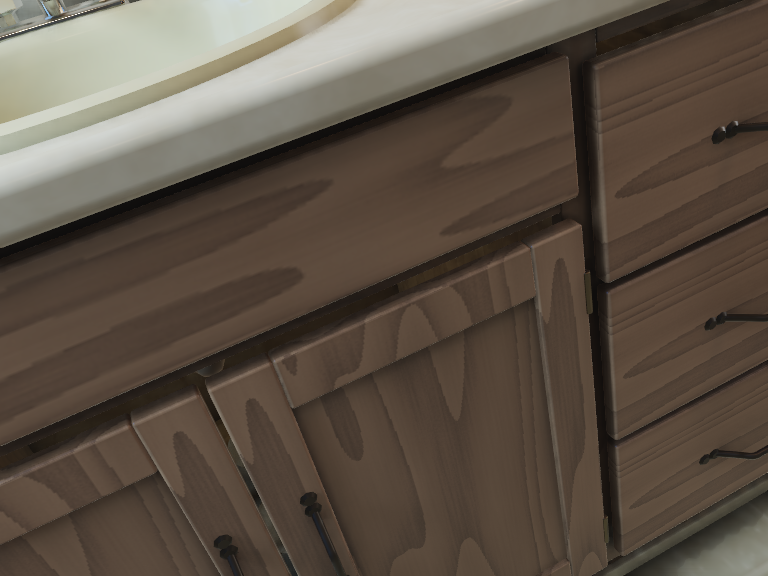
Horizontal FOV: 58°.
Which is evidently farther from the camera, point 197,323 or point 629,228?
point 629,228

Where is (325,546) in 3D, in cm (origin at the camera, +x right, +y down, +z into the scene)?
(-4.9, 21.7, 57.9)

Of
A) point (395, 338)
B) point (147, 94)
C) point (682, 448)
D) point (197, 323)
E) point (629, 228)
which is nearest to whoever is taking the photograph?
point (147, 94)

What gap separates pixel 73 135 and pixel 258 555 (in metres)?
0.369

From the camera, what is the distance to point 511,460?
670mm

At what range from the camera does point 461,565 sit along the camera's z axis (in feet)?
2.336

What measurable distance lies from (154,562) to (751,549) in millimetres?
842

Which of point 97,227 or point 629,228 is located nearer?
point 97,227

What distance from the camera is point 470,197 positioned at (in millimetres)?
508

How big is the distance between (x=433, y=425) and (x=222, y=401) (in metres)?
0.196

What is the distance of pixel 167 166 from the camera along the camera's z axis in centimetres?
39.9

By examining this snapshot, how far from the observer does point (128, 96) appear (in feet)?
1.403

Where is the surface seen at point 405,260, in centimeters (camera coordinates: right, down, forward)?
(1.6, -2.0, 51.0)

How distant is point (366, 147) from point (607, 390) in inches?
14.98

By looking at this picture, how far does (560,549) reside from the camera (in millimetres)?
772

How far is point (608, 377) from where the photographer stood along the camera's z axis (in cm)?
67.2

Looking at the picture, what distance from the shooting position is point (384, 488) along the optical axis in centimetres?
61.6

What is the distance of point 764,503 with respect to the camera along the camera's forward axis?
3.393 feet

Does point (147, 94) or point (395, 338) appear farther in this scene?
point (395, 338)

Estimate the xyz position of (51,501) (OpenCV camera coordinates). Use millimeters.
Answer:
(-232, 149, 481)

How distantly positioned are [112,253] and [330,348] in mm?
172

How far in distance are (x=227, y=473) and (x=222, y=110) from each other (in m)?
0.281

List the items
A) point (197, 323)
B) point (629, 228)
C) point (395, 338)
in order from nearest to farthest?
point (197, 323)
point (395, 338)
point (629, 228)
